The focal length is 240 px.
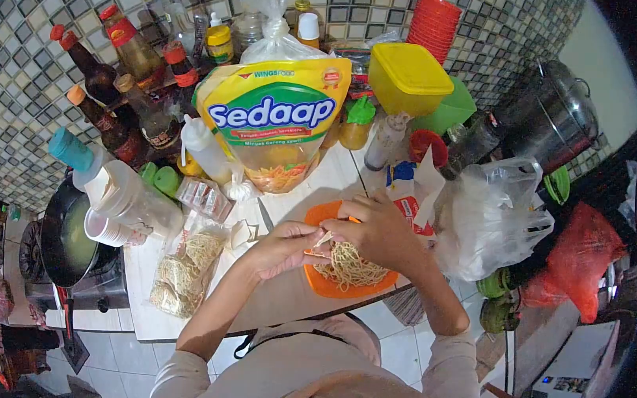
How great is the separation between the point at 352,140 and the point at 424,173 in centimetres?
18.2

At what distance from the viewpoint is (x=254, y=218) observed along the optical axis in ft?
1.56

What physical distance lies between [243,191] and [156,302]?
0.28 meters

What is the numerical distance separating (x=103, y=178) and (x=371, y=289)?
1.572 ft

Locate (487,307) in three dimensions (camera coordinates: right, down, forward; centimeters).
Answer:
(120.7, 71.9, 125.1)

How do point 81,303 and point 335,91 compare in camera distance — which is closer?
point 335,91

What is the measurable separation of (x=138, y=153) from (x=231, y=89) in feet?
0.93

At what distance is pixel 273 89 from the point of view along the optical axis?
0.915 feet

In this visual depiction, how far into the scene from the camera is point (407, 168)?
475 mm

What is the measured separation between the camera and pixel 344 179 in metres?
0.52

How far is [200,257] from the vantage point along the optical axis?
0.39 metres

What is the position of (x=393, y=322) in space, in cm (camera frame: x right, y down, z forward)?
(44.8, 69.1, 121.1)

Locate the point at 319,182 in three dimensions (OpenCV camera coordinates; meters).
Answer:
(0.002, -0.035, 0.513)

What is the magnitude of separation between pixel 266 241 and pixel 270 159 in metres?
0.27

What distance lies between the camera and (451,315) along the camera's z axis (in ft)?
0.94

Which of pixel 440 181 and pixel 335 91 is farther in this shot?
pixel 440 181

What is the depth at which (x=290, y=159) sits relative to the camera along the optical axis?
50.4 cm

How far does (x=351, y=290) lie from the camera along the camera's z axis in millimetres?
405

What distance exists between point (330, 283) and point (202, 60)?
1.475ft

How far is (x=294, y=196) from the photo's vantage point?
1.634ft
